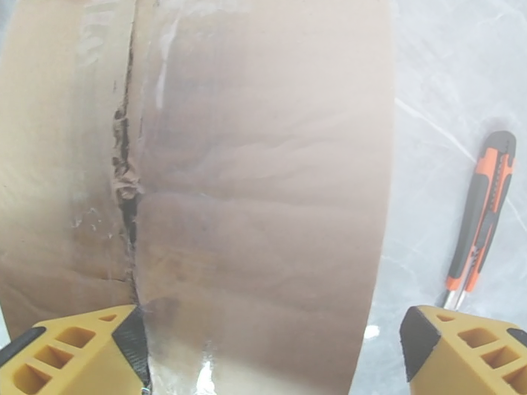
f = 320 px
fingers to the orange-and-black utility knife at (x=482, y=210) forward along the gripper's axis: 0.115 m
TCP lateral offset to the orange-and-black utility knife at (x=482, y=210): right: 0.168 m
